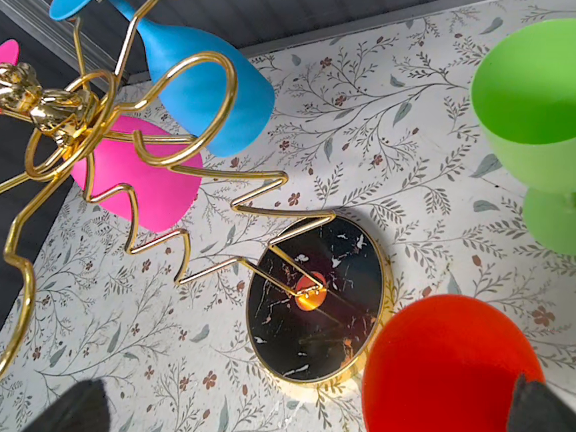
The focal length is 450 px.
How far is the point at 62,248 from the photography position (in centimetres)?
77.2

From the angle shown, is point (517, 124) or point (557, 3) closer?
point (517, 124)

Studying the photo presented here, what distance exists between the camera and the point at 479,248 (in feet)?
1.283

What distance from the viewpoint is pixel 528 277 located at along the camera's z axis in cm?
36.1

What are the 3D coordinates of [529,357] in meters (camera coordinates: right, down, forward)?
(0.111, 0.059, 0.207)

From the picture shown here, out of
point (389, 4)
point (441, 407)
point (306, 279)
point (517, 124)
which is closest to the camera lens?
point (441, 407)

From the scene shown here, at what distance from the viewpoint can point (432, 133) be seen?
0.461 meters

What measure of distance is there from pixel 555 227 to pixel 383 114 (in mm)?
218

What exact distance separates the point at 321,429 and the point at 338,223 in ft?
0.569

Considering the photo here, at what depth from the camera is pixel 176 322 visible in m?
0.562

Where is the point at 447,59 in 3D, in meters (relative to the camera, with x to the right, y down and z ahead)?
(0.183, -0.169, 0.486)

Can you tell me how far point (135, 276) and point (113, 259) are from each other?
0.068m

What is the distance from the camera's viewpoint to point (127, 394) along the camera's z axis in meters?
0.561

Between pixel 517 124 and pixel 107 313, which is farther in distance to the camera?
pixel 107 313

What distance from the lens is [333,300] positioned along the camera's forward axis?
1.416 feet

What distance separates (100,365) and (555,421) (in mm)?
609

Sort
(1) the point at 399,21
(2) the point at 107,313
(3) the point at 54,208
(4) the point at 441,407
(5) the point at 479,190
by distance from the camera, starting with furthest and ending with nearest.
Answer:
(3) the point at 54,208
(2) the point at 107,313
(1) the point at 399,21
(5) the point at 479,190
(4) the point at 441,407

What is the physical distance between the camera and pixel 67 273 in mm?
732

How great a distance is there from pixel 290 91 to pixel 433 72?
0.673ft

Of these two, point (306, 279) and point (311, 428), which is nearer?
point (311, 428)

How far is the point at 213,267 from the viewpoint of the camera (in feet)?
1.796

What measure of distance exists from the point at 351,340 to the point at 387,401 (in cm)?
16.6

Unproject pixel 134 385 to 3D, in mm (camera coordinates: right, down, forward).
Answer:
(-176, 178, 559)
